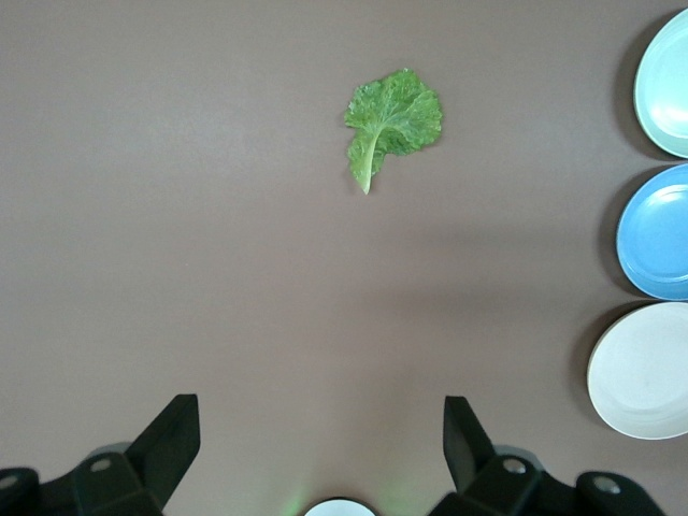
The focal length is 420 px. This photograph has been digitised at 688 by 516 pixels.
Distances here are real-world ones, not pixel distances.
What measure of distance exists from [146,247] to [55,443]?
0.381 m

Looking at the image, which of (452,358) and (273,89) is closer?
(273,89)

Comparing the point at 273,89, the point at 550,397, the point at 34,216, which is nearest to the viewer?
the point at 273,89

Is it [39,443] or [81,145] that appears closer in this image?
[81,145]

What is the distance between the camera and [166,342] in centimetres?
65.4

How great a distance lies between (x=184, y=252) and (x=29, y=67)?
325 mm

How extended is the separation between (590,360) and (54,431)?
0.870 meters

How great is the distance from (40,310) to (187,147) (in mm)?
350

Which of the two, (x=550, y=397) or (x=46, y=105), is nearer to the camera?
(x=46, y=105)

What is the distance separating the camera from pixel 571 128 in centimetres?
58.3

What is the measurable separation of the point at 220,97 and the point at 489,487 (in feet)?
1.959

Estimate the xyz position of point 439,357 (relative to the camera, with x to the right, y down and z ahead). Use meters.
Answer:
(0.144, 0.149, 0.654)

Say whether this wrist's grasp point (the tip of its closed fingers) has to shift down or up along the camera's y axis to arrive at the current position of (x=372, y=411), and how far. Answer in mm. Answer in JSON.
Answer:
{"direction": "down", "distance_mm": 179}

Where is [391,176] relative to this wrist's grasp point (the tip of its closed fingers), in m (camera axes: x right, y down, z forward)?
(0.074, -0.186, 0.435)

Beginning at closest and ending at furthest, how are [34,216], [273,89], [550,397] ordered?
[273,89] → [34,216] → [550,397]

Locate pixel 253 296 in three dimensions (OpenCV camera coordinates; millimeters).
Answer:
(-144, 51, 637)

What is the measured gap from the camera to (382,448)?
68.8cm

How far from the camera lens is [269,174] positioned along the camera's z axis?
23.60 inches

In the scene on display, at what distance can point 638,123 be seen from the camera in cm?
58.0

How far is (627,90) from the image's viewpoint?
22.52 inches

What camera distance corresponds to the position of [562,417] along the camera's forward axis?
67.4 cm

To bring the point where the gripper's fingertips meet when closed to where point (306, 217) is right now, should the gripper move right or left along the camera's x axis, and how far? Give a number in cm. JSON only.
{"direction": "left", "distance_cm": 4.9}

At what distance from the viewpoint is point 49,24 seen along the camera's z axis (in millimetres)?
562

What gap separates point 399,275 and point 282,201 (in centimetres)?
20.5

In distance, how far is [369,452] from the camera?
69.0 cm

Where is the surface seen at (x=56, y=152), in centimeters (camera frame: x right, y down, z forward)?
(-42.0, -16.0, 59.5)

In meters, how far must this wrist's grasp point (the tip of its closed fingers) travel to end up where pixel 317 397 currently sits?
0.530
